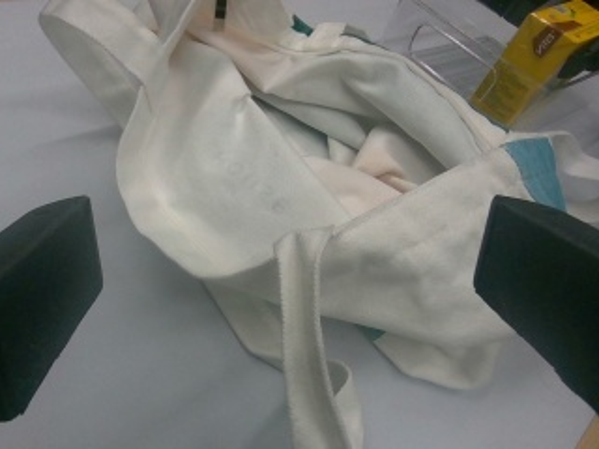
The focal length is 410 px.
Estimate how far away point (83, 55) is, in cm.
24.5
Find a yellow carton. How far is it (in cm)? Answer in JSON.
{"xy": [562, 27], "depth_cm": 29.4}
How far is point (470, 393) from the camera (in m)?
0.227
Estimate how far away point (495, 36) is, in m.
0.543
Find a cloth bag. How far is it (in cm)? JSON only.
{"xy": [313, 171], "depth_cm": 22.8}
